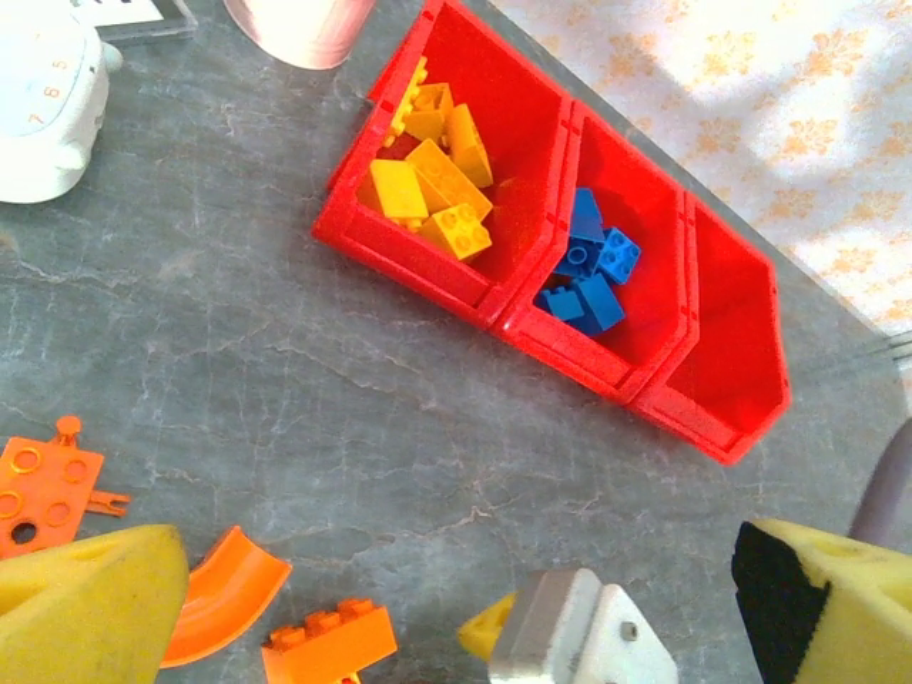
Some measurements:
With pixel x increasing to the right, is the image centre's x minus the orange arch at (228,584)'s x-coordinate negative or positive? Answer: positive
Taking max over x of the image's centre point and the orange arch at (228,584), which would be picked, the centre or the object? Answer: the centre
